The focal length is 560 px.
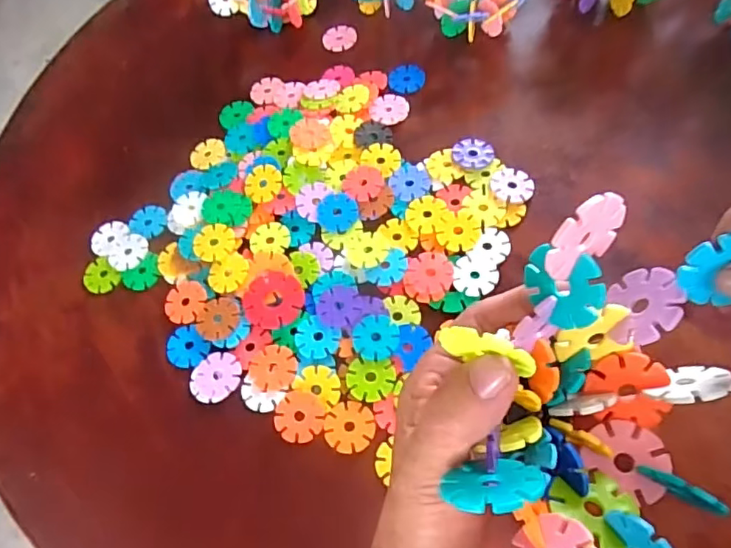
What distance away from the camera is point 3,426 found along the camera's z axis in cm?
37.8

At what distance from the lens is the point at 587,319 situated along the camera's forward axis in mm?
192

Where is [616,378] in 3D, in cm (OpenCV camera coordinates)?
(10.0, 4.2, 22.4)

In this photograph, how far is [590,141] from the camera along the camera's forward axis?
1.418 ft

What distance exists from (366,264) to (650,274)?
21.1cm

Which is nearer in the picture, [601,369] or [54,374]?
[601,369]

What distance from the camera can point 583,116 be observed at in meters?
0.448

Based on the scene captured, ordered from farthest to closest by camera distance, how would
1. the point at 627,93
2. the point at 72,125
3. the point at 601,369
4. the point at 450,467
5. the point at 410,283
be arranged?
the point at 72,125 > the point at 627,93 > the point at 410,283 > the point at 601,369 > the point at 450,467

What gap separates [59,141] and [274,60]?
21.4 cm

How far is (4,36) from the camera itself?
1389mm

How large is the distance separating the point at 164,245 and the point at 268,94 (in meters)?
0.169

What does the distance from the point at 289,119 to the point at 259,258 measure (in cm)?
13.0

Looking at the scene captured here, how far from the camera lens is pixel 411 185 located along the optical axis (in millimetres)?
428

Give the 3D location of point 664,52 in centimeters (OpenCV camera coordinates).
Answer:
(25.2, -18.7, 47.6)

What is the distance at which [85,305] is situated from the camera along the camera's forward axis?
0.421 meters

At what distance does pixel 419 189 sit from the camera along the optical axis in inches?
16.74

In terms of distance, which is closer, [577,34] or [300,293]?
[300,293]

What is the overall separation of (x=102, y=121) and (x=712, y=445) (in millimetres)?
540

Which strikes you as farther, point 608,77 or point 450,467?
point 608,77

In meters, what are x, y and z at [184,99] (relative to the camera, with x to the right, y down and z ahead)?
(-0.169, -0.163, 0.522)

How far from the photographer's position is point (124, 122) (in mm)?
514

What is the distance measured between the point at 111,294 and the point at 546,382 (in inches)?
13.31

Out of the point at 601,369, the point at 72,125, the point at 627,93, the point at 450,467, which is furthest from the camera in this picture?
the point at 72,125
